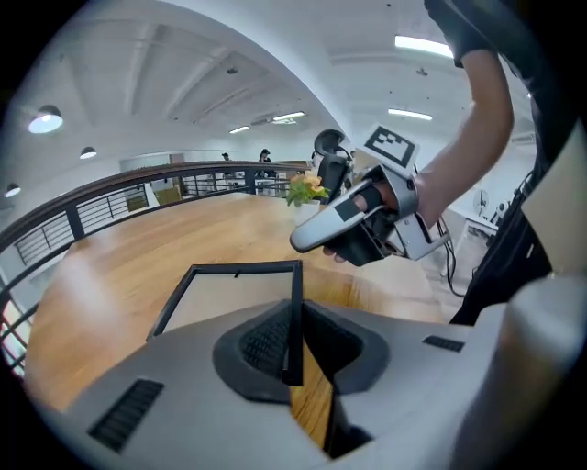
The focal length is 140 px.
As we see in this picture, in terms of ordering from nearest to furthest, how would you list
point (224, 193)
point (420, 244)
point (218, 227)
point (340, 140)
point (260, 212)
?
1. point (420, 244)
2. point (218, 227)
3. point (260, 212)
4. point (340, 140)
5. point (224, 193)

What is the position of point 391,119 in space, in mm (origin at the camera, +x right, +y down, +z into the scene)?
(3215, -3760, 3212)

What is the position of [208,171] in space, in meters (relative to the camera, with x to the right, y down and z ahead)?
(-0.589, -0.432, 0.822)

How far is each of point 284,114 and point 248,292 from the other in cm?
556.1

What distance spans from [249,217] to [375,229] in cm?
39.3

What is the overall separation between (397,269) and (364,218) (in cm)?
17.1

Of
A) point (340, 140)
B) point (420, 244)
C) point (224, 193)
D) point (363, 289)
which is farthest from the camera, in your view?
point (224, 193)

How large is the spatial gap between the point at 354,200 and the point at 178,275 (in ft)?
0.89

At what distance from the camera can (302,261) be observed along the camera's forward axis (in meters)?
0.24

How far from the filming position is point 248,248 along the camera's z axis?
0.27m

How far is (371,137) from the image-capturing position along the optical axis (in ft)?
0.41

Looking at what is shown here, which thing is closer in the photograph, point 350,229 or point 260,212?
point 350,229

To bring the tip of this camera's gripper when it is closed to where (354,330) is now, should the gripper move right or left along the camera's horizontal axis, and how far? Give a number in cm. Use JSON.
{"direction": "right", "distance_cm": 2.4}

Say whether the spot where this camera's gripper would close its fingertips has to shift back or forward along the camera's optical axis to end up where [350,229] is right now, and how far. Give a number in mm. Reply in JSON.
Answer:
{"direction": "forward", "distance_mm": 34}

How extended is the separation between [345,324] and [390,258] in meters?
0.25

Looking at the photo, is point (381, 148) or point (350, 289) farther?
point (350, 289)

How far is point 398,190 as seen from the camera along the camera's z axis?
0.11 meters

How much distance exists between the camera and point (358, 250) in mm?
159

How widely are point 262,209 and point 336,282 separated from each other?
1.400 ft

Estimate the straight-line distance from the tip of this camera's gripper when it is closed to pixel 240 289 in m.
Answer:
0.07

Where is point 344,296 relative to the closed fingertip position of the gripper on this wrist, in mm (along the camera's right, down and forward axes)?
(60, 32, 59)

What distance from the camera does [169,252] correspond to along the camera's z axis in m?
0.23

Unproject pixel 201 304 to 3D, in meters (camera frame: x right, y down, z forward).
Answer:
(-0.102, 0.079, 0.126)

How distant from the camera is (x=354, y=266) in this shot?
0.23m

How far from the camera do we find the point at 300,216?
0.37m

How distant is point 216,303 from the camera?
5.02 inches

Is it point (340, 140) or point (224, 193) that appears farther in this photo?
point (224, 193)
